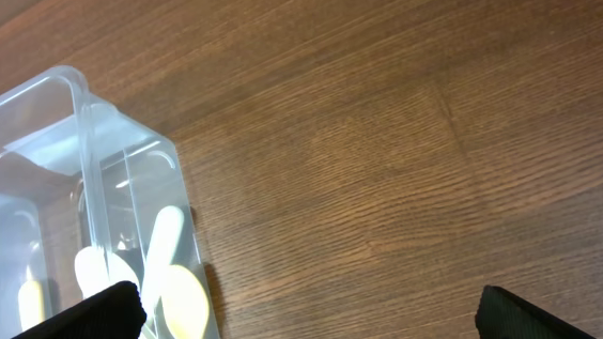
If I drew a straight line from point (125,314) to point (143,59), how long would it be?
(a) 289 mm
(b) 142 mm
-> (a)
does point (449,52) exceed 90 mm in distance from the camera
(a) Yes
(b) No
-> (a)
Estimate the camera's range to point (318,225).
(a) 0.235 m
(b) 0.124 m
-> (a)
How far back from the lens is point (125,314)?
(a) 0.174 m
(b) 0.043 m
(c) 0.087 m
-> (c)
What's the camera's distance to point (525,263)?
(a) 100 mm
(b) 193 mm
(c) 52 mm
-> (b)
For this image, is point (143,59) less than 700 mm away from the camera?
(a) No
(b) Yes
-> (b)
